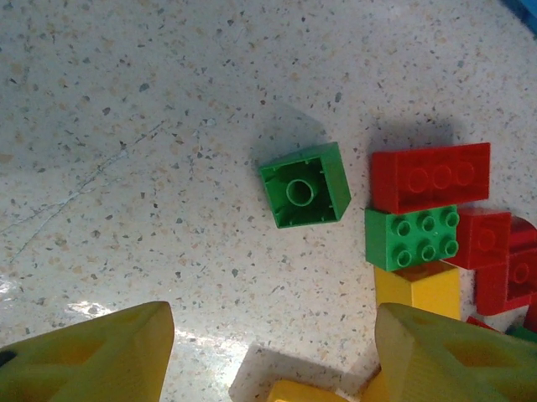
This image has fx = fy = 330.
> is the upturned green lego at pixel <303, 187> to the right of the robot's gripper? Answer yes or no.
yes
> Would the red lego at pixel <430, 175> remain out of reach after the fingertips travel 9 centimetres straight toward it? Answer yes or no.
yes
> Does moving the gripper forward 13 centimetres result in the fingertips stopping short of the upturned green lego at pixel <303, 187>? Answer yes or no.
no
